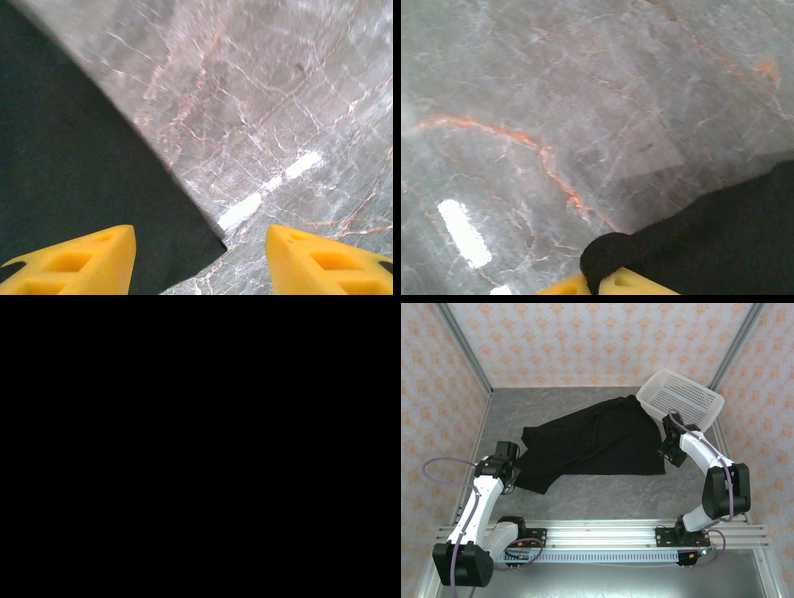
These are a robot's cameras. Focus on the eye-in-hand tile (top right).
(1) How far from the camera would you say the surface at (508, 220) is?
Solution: about 19.6 centimetres
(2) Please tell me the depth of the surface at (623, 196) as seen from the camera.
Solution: about 20.2 centimetres
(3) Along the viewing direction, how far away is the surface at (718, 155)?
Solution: about 20.8 centimetres
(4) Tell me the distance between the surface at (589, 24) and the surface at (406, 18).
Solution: about 11.3 centimetres
